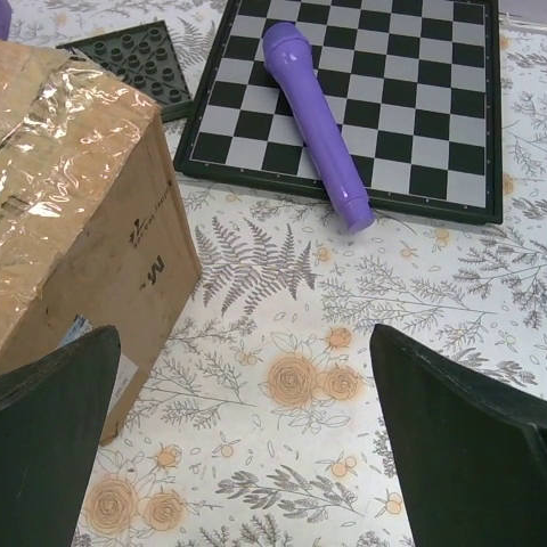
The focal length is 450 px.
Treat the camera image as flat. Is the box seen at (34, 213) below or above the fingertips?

Above

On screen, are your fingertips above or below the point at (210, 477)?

Above

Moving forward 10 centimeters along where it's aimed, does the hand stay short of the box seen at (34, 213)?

No

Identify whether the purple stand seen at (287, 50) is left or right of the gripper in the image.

Right

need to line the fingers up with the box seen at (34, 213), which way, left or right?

Left

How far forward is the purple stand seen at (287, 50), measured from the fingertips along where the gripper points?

36.9 centimeters

